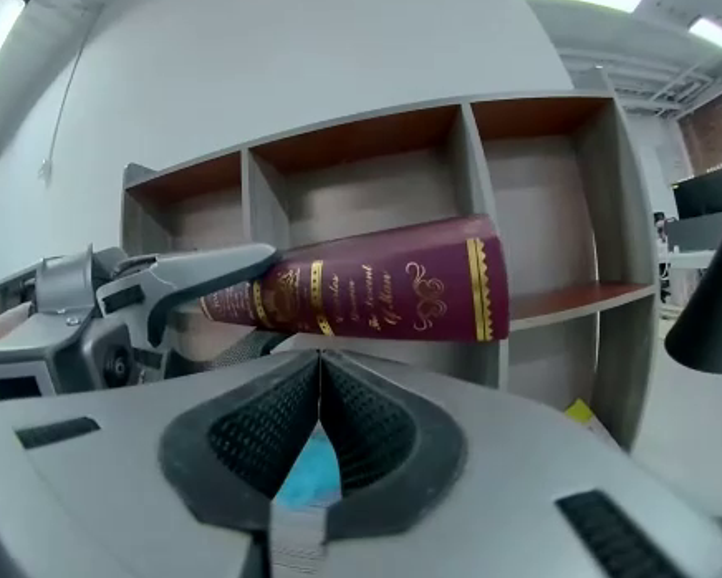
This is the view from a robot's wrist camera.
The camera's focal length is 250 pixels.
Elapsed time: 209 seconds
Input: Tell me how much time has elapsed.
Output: 209 seconds
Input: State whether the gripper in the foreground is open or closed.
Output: The foreground gripper looks closed, with its fingertips meeting.
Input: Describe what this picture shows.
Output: A gripper on the left holds a maroon book with gold decoration in front of a mostly empty gray shelving unit, while another gripper's jaws fill the foreground.
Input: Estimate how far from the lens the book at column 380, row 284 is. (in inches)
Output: Roughly 4.3 in.
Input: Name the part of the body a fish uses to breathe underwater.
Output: Its gills
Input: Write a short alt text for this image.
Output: A robotic gripper holds a dark red book with gold lettering beside a shelf.
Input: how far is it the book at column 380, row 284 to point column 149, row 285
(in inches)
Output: Roughly 4.5 in.
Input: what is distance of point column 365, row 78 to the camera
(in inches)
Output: Roughly 14.9 in.
